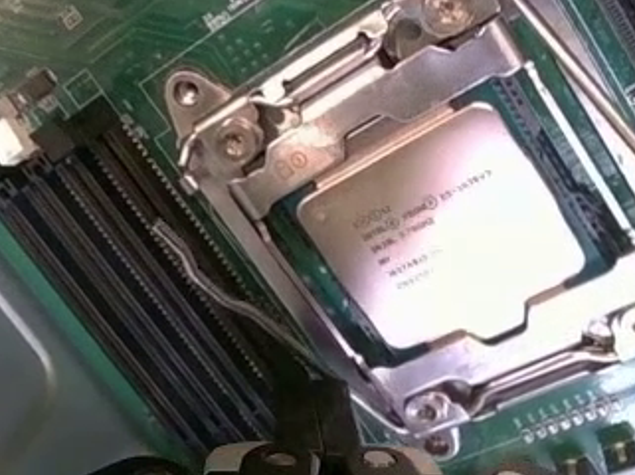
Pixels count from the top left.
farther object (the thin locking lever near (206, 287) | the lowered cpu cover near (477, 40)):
The thin locking lever.
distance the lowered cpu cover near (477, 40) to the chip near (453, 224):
3.4 centimetres.
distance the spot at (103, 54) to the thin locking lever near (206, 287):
5.4 centimetres.
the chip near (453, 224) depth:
14.6 centimetres.
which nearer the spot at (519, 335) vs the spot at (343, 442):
The spot at (343, 442).
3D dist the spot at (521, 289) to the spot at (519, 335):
1.0 centimetres.
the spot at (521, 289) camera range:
15.0 centimetres.
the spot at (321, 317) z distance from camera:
16.6 centimetres.
